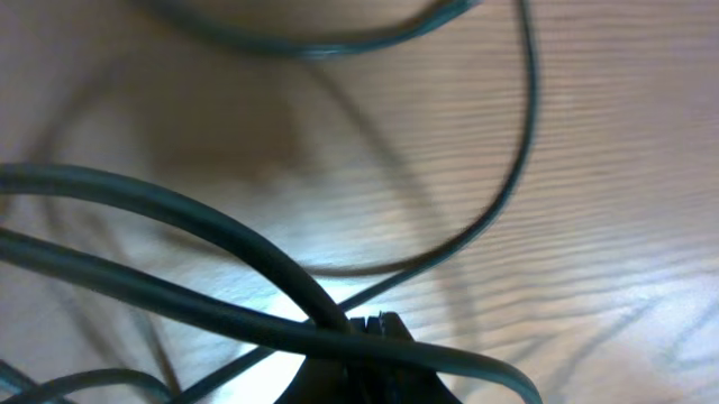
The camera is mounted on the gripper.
[INFO] the point at (385, 54) camera distance: 14.6 centimeters
[INFO] z offset the point at (686, 254) from the point at (501, 175): 5.3 centimeters
[INFO] 3D distance between the point at (682, 34) and the point at (574, 195): 10.5 centimeters
[INFO] the point at (682, 34) depth (from camera): 19.3 centimeters
[INFO] proximity winner the point at (37, 341) vs the point at (411, 369): the point at (411, 369)
[INFO] the point at (574, 195) camera range: 19.0 centimeters
[INFO] line length the point at (501, 175) to the point at (385, 54): 7.8 centimeters
